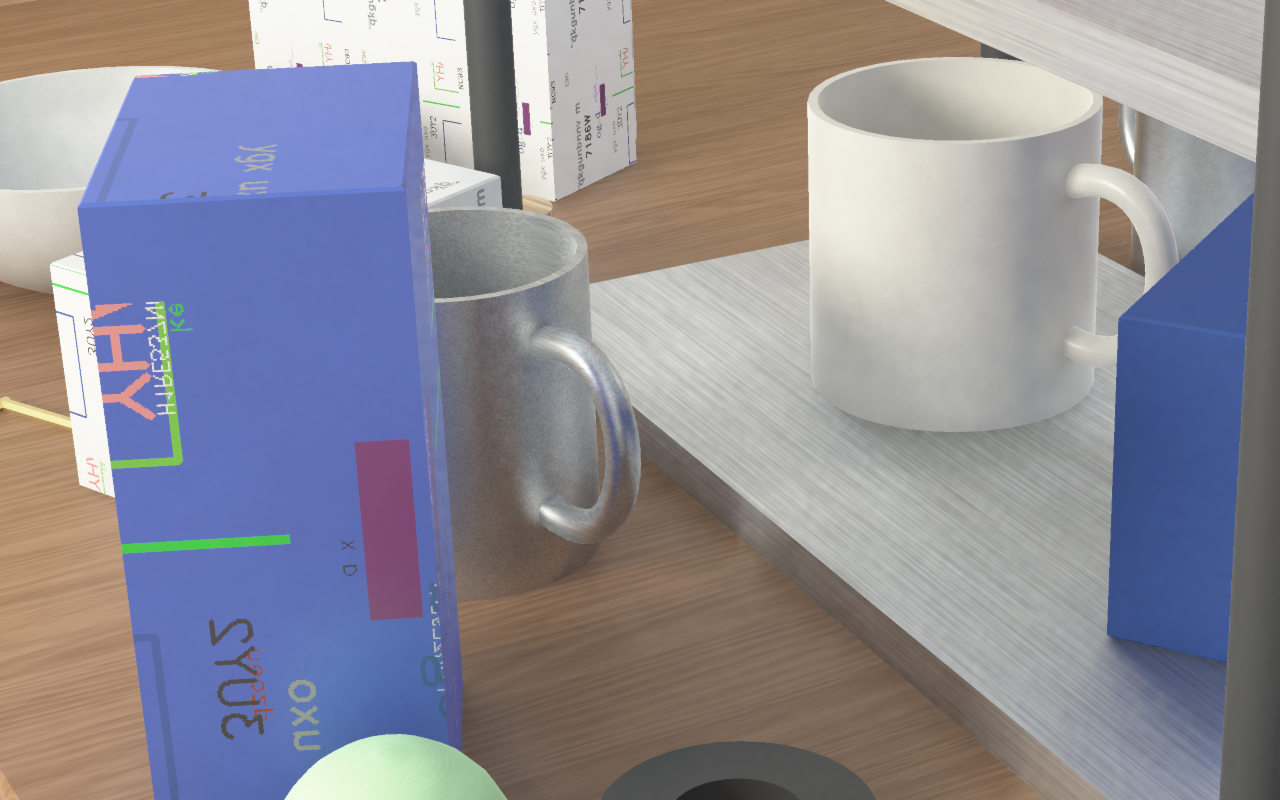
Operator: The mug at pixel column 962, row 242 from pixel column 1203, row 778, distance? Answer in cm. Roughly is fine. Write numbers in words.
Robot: twenty-two centimetres
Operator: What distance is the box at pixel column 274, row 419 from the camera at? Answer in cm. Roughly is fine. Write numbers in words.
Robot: fifty-eight centimetres
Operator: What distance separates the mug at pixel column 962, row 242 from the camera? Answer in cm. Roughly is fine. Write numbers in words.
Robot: eighty centimetres
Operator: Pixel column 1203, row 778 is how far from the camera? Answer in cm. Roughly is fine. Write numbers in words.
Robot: sixty-three centimetres
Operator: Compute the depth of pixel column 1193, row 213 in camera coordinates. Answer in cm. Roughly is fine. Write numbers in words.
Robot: ninety-three centimetres
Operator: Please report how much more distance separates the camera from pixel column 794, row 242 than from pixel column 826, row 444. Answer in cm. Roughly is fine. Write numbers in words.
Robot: twenty-one centimetres
